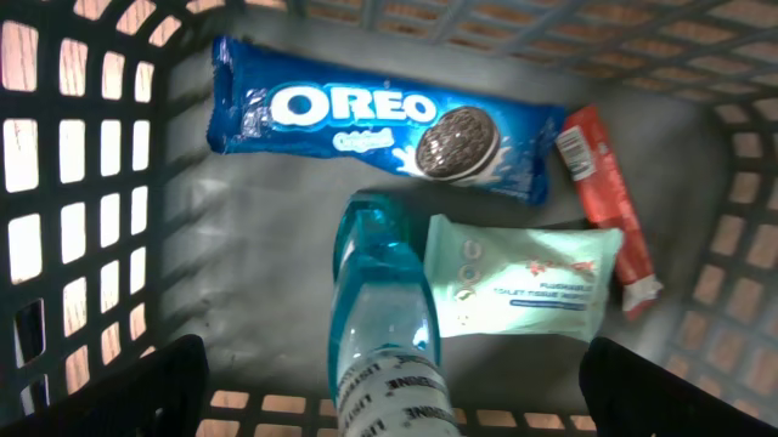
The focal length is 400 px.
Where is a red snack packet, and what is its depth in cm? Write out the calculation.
Position in the image: (581, 141)
Edges: (590, 220), (631, 204)
Size in the image = sqrt((631 - 590)^2 + (220 - 204)^2) = 44 px
Actual size: about 2.9 cm
Depth = focal length * actual size / size in the image = 400 * 2.9 / 44 = 26.4 cm
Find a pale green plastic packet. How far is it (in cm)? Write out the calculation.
Position in the image: (519, 279)
Edges: (517, 332), (525, 230)
Size in the image = sqrt((525 - 517)^2 + (332 - 230)^2) = 102 px
Actual size: about 6.5 cm
Depth = focal length * actual size / size in the image = 400 * 6.5 / 102 = 25.5 cm
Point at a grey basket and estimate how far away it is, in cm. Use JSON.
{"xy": [165, 243], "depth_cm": 23.5}
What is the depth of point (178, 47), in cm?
20.7
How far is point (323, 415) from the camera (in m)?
0.249
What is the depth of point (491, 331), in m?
0.251
